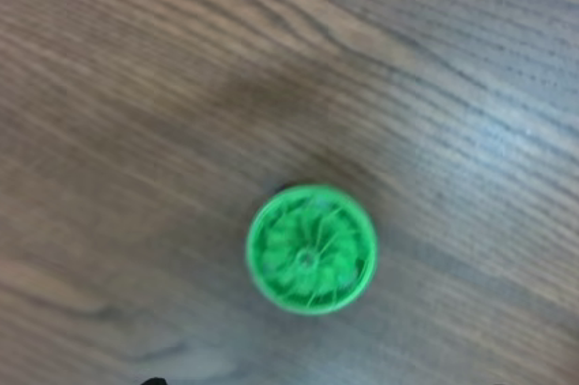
Distance of the green disc from the lens? (in m)
That's 0.169 meters.
The green disc — how wide is it in reality? (in m)
Best guess: 0.050 meters.
